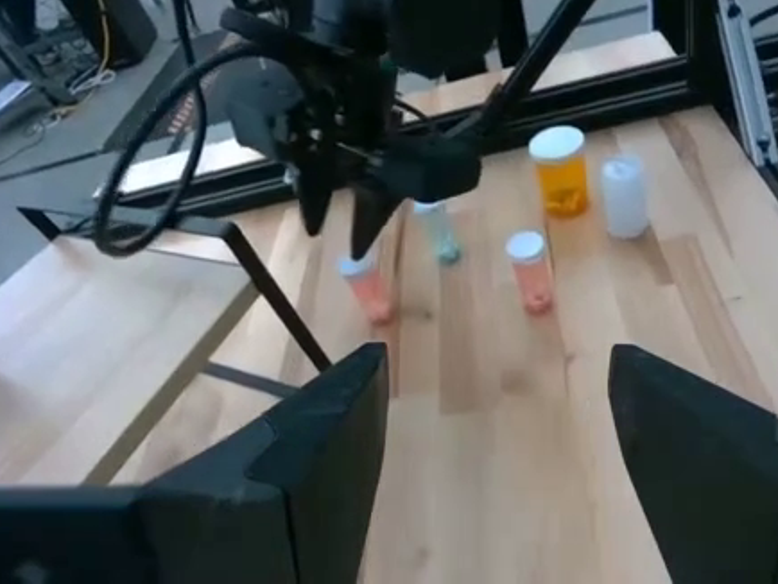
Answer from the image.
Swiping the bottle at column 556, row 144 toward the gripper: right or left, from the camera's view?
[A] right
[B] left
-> [B]
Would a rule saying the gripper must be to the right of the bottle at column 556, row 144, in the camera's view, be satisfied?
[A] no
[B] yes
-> [A]
